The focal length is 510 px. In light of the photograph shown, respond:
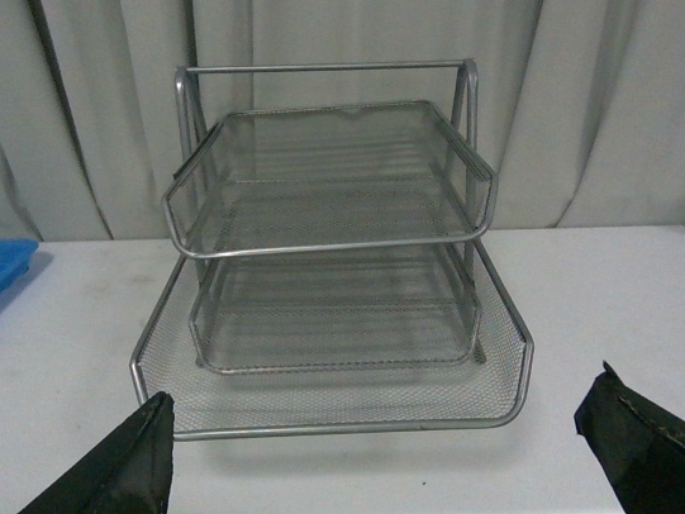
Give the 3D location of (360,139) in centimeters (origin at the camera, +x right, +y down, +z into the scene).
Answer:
(2.3, -15.5, 67.8)

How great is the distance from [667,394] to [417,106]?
423 millimetres

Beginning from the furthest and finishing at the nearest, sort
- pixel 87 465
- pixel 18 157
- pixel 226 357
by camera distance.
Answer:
pixel 18 157, pixel 226 357, pixel 87 465

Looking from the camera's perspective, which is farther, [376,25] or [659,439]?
[376,25]

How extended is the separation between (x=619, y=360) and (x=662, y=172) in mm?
336

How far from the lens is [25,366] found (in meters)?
0.50

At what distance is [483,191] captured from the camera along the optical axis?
0.42m

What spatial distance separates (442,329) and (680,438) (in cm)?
47.7

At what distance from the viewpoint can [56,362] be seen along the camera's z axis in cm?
50.8

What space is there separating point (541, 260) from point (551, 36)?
0.898 feet

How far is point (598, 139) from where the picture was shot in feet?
2.20

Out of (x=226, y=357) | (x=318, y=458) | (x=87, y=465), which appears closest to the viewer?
(x=87, y=465)

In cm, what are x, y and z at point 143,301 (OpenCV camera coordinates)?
(-24.4, 5.5, 60.5)

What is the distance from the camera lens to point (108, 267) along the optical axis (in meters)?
0.68

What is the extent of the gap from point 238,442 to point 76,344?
24.3cm

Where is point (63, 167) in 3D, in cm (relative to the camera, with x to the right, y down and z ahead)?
(-38.5, -12.4, 68.3)

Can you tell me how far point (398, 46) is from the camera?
0.62 meters

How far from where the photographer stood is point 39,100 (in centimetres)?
63.5

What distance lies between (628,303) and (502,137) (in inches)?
10.23

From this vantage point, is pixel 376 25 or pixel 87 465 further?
pixel 376 25

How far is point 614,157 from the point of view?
0.68 meters

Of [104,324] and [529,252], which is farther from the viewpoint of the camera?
[529,252]

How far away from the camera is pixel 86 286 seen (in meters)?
0.64
